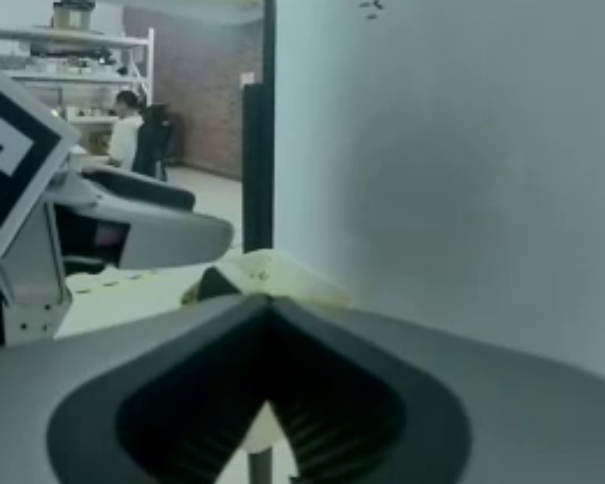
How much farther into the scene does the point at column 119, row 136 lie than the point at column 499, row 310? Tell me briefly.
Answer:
2.269m more distance.
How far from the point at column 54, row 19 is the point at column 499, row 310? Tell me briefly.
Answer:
Straight line: 3.844m.
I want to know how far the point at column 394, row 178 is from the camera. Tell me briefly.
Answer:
About 0.228m from the camera.
